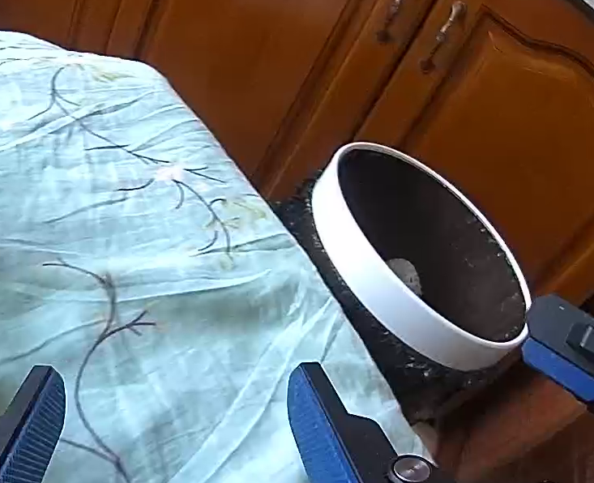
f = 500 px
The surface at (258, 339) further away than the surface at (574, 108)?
no

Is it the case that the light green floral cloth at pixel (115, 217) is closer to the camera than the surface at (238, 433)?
no

